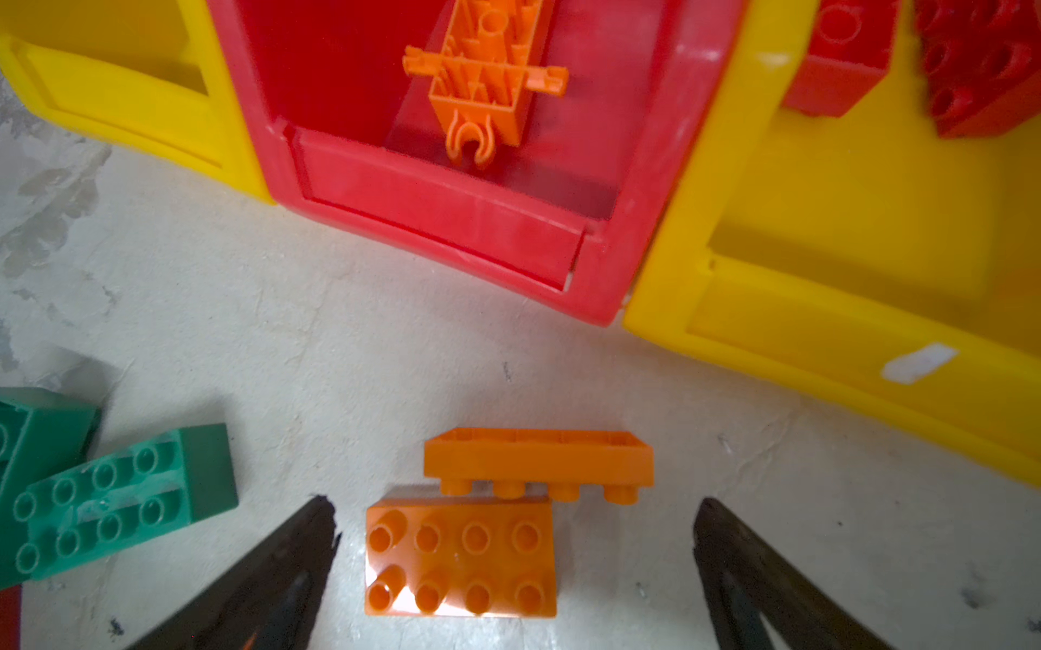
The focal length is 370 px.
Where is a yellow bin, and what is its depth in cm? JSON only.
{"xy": [843, 265], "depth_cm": 12.4}
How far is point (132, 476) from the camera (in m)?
0.128
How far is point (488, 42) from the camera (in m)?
0.127
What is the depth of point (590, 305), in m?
0.103
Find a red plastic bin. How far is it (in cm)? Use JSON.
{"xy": [547, 222], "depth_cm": 9.6}
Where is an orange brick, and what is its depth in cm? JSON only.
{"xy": [457, 556], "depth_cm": 12.0}
